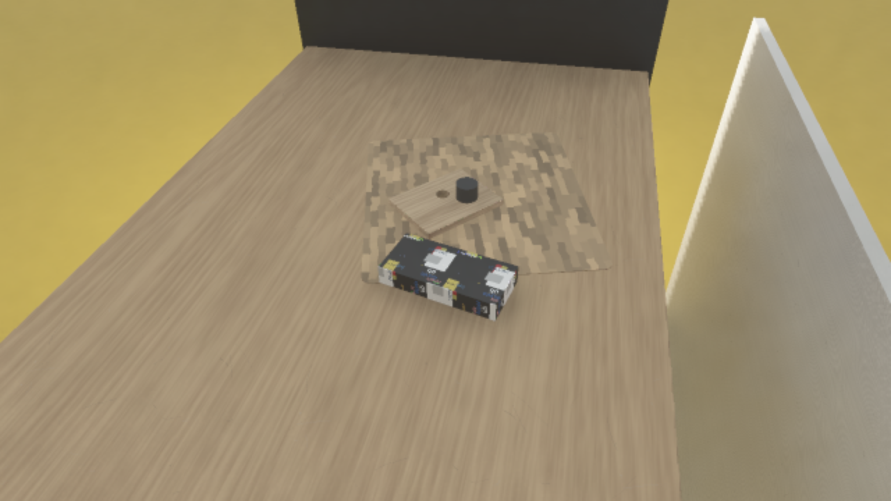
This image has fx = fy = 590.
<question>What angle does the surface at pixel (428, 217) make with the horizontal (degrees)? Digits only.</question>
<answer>0</answer>
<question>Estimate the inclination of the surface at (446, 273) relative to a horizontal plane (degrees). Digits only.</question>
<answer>0</answer>
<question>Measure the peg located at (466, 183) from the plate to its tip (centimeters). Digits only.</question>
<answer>2.6</answer>
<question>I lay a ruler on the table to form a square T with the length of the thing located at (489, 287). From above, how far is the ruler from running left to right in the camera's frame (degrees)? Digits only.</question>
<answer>63</answer>
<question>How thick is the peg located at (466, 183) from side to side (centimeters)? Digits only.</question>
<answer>3.5</answer>
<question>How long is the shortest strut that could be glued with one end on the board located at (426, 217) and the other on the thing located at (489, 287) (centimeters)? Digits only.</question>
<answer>3.1</answer>
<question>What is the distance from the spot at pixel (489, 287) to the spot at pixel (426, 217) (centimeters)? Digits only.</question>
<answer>19.2</answer>
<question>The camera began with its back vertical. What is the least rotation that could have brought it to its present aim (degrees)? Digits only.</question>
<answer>41</answer>
